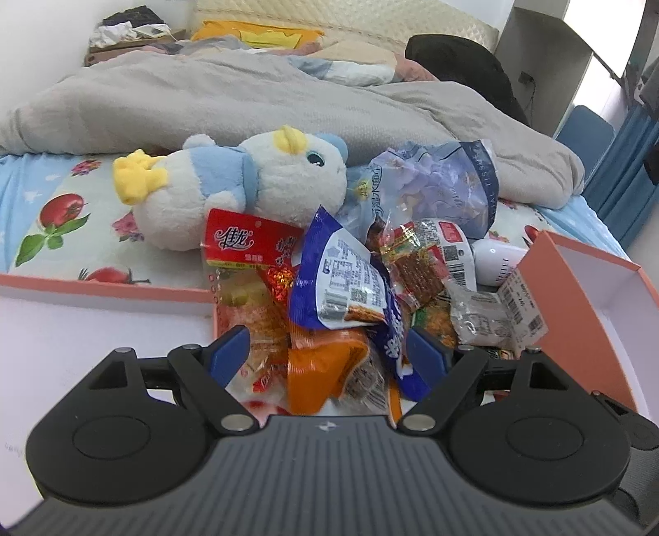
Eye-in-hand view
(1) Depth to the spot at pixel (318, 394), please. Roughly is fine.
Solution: 19cm
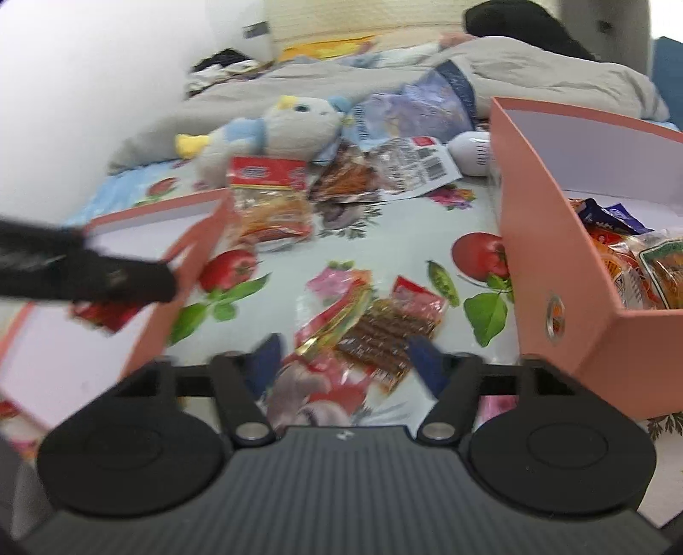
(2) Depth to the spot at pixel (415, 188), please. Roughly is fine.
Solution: 36cm
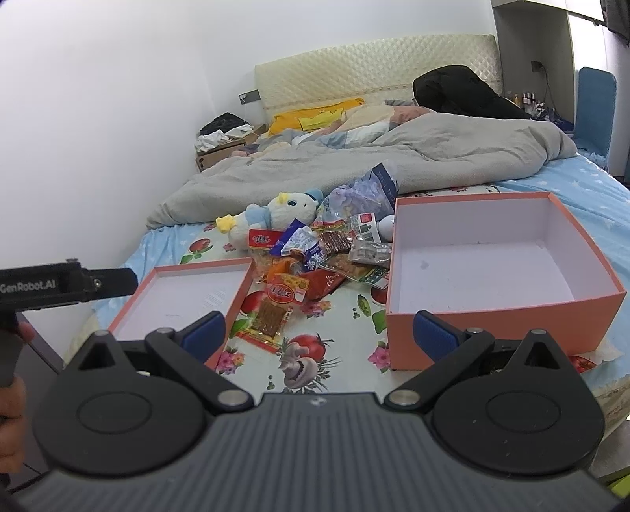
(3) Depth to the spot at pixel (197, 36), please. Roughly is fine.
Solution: 180cm
